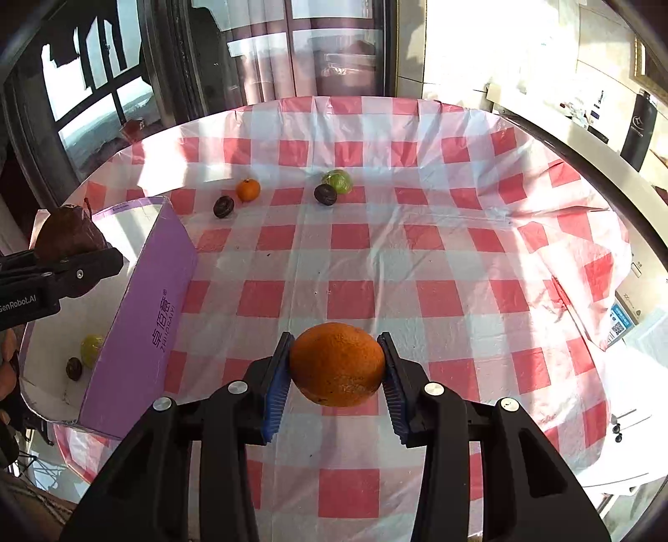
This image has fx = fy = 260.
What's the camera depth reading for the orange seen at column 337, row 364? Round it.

about 9 cm

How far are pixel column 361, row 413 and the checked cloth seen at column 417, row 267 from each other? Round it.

about 20 cm

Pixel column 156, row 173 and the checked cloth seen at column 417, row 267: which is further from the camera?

pixel column 156, row 173

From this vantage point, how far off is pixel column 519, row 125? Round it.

about 44 cm

